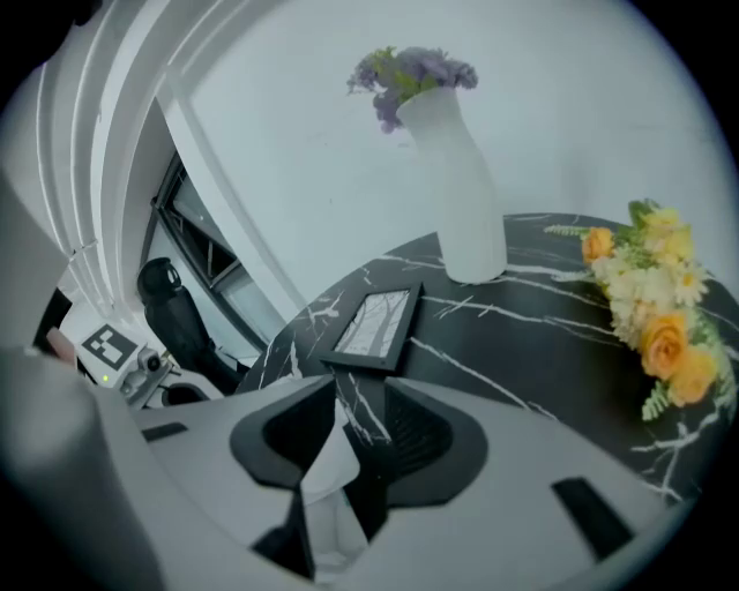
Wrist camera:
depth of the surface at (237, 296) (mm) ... 1228
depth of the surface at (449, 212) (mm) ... 191
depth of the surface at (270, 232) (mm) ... 539
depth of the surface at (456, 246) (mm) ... 210
